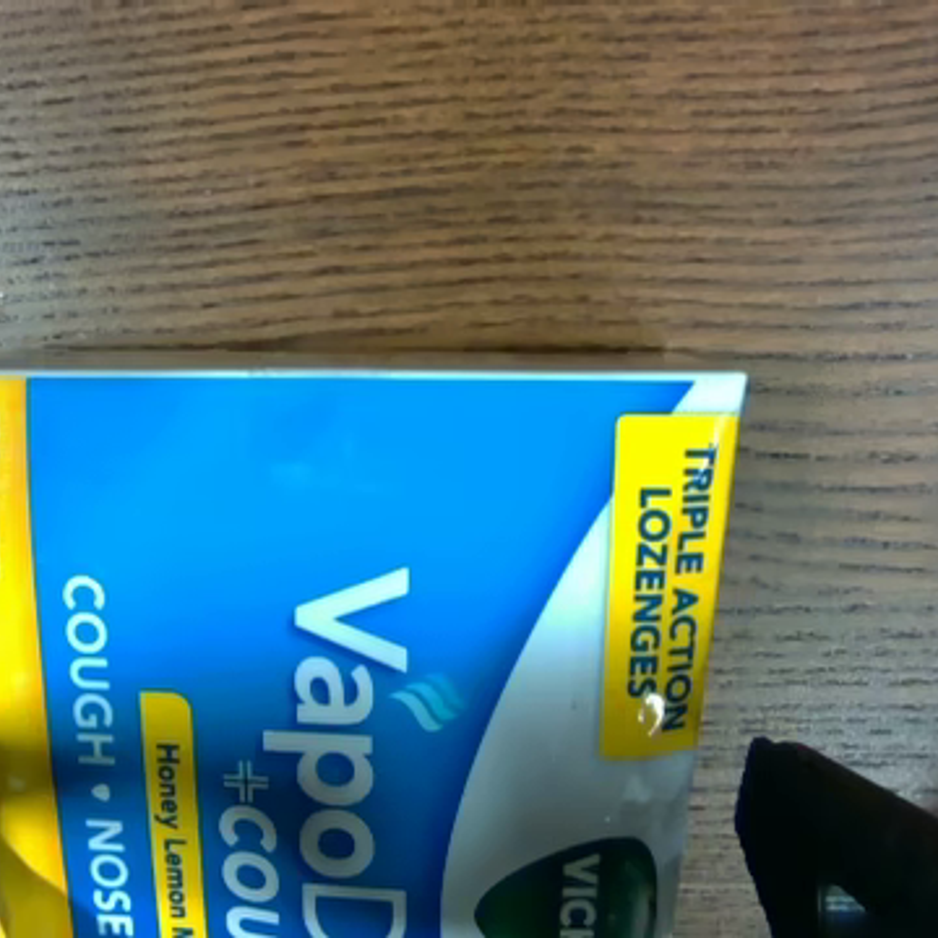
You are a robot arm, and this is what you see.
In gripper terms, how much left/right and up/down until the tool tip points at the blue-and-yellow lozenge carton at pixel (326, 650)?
Left: 0.4 cm / up: 2.0 cm.
